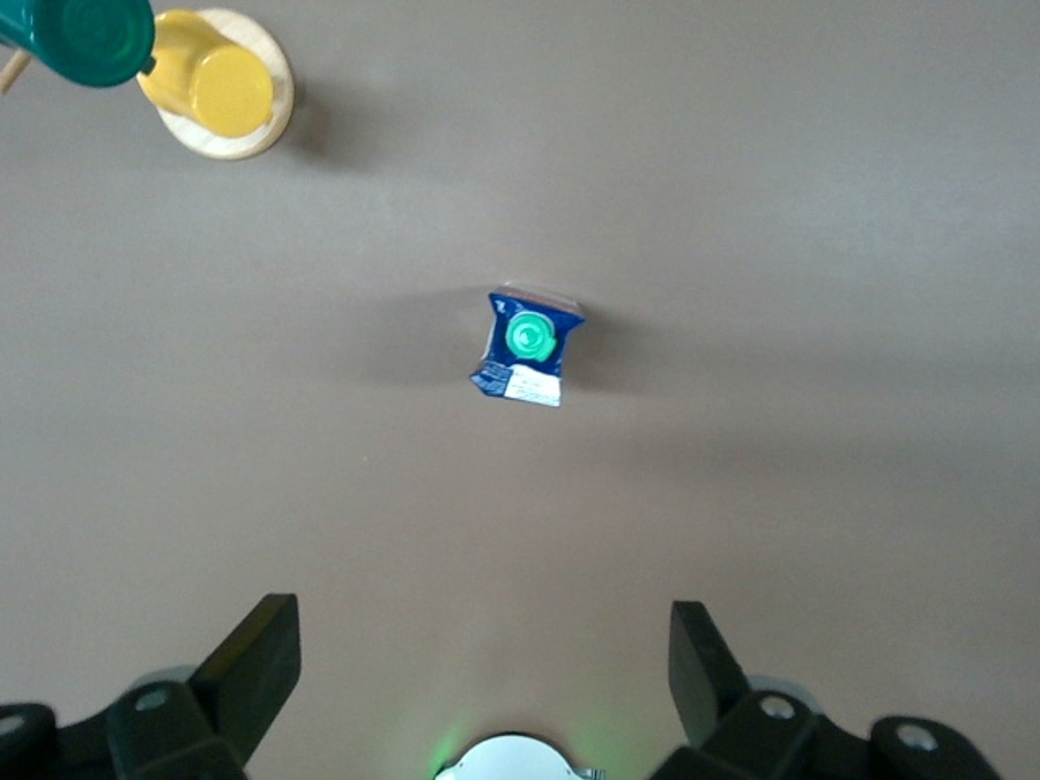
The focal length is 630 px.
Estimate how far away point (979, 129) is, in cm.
59.0
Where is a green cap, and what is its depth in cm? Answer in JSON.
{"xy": [532, 332], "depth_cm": 44.0}
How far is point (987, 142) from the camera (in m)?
0.592
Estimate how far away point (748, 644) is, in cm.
71.0
